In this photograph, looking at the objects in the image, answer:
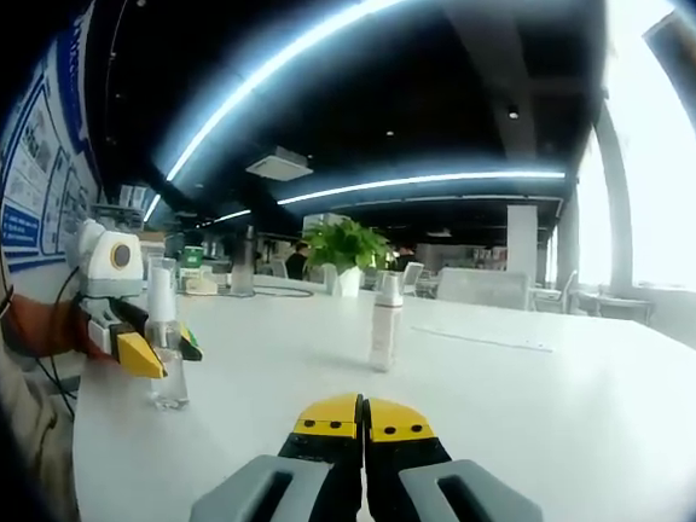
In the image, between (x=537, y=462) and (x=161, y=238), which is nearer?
(x=537, y=462)

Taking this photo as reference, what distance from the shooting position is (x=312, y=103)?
2604mm

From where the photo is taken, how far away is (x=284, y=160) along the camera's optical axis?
382.4 centimetres

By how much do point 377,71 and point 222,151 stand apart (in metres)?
2.881

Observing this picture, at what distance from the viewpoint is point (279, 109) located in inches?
107.13

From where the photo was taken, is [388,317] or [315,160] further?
[315,160]

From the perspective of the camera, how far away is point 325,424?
7.4 centimetres

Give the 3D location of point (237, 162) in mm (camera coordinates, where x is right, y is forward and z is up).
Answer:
(-1985, 4026, 1751)

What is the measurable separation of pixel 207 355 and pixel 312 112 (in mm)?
3203

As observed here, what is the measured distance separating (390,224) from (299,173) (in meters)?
2.368

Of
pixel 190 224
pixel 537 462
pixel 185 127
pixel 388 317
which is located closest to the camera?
pixel 537 462

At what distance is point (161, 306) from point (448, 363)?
0.338 metres

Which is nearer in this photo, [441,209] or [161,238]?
[161,238]

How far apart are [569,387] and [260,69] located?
112.42 inches

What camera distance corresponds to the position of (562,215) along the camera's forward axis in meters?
3.892

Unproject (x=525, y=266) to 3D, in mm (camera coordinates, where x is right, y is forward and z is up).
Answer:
(3756, 4541, -73)

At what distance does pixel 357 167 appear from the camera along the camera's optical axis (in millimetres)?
4101

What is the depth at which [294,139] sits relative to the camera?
3.404 meters

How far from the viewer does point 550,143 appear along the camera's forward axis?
2.322 m

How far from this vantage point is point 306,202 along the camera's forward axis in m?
5.339

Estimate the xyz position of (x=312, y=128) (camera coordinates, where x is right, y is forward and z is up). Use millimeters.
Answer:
(-512, 3128, 1789)

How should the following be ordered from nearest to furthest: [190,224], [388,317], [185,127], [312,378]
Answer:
1. [312,378]
2. [388,317]
3. [185,127]
4. [190,224]

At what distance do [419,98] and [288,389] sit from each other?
293.4cm
